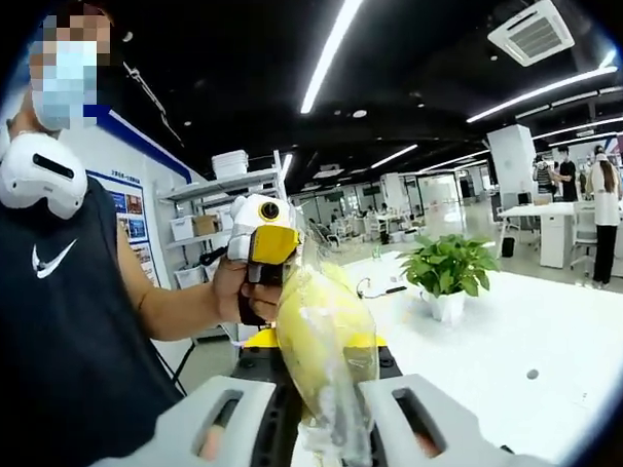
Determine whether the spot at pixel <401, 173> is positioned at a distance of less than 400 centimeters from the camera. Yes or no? no
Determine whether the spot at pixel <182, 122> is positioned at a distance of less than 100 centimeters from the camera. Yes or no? no
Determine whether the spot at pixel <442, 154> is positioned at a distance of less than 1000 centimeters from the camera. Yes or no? yes
